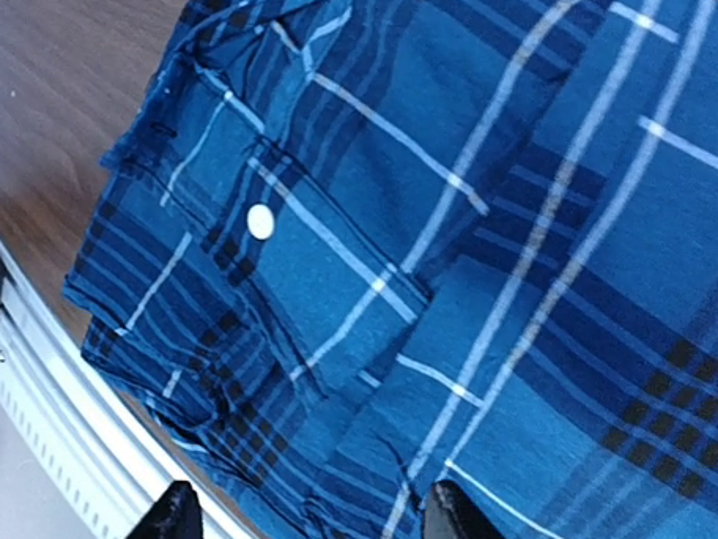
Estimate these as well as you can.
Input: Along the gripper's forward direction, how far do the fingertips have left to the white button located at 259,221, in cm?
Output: 11.6 cm
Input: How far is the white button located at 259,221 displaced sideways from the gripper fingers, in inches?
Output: Left by 0.7 in
